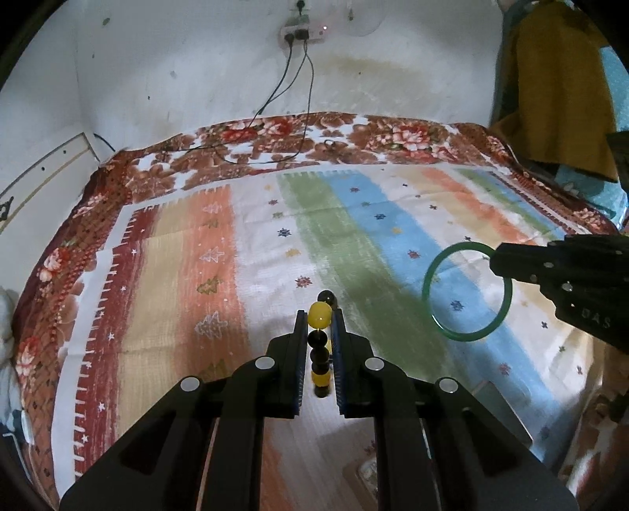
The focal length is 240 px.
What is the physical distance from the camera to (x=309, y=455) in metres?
0.17

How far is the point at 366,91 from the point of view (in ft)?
2.79

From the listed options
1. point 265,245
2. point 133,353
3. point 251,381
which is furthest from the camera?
point 265,245

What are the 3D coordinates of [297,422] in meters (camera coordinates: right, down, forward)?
(-0.020, 0.155, 0.191)

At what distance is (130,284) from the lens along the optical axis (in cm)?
30.7

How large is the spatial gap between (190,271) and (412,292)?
33.1 cm

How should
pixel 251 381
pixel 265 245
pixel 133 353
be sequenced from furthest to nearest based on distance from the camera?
1. pixel 265 245
2. pixel 133 353
3. pixel 251 381

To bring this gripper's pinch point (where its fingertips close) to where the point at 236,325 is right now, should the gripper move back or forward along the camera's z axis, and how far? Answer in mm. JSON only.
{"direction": "forward", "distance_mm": 143}

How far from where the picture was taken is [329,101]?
0.85 m

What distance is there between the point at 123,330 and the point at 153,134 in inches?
35.21

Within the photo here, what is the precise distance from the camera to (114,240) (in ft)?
1.26

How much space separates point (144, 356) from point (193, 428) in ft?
0.87

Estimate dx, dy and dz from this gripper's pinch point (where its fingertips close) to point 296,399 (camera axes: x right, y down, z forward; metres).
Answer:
(-0.006, 0.008, -0.066)

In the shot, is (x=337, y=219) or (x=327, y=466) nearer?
(x=327, y=466)

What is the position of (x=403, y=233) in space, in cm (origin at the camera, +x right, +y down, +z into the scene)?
(15.6, -4.7, 42.2)

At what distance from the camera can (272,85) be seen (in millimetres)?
759

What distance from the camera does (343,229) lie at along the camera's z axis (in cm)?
42.7

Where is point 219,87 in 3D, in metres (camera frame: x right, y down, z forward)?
(-0.385, -0.666, 0.704)

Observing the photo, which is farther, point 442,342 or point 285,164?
point 285,164

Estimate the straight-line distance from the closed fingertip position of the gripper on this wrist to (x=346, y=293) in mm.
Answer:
195

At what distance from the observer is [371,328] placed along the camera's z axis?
0.28m

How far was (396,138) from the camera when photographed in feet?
2.70

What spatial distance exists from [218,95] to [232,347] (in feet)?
3.04

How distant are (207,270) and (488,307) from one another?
1.414 ft

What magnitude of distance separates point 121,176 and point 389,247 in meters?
0.84

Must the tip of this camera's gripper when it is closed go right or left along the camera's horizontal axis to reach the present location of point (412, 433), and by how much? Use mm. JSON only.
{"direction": "right", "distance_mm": 24}

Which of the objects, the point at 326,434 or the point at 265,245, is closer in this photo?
the point at 326,434
